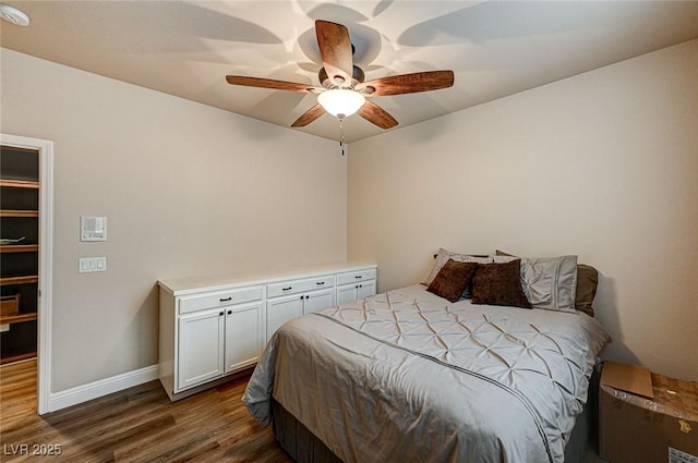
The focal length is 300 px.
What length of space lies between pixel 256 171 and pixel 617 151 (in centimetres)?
330

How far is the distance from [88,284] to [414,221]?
3165 mm

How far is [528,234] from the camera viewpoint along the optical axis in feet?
8.91

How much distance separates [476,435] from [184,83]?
310 centimetres

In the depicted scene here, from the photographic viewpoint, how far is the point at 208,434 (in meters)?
2.04

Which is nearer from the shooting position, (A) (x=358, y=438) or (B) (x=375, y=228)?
(A) (x=358, y=438)

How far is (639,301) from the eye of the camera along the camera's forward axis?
218 centimetres

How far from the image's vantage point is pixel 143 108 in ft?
8.68

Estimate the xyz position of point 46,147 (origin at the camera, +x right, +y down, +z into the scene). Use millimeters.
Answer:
(-2244, -623, 2215)

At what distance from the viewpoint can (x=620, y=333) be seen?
2.24 metres

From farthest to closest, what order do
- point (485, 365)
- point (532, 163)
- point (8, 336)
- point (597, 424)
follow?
point (8, 336)
point (532, 163)
point (597, 424)
point (485, 365)

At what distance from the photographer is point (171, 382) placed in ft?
7.92

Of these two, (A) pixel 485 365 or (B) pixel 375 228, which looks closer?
(A) pixel 485 365

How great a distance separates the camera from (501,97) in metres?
2.84

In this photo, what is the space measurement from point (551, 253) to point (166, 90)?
12.2ft

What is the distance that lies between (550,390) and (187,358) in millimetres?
2471

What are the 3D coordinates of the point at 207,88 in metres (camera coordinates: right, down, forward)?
(-1.26, -1.27, 2.66)

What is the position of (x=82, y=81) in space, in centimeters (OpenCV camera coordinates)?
(-212, -119, 237)

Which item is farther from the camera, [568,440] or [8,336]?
[8,336]

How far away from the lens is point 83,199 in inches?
93.9

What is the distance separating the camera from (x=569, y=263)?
2299mm

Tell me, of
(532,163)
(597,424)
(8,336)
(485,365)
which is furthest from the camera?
(8,336)

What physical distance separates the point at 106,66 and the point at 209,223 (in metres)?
1.48
